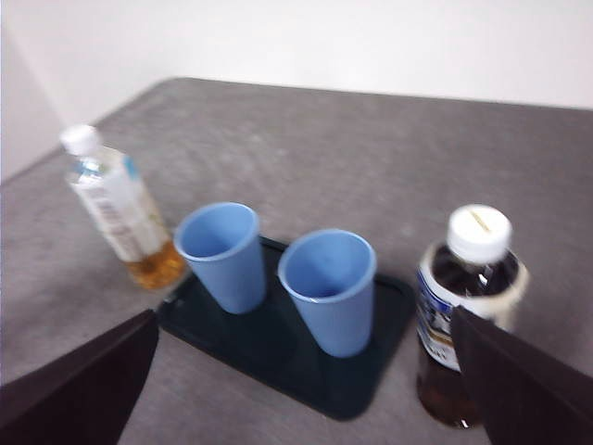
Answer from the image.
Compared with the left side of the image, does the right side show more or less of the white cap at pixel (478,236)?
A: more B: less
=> A
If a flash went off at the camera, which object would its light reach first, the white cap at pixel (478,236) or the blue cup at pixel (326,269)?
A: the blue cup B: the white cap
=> B
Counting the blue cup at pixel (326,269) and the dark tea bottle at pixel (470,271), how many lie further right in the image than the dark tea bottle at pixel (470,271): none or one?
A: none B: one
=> A
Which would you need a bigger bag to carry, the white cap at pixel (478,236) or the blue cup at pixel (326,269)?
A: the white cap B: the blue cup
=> B
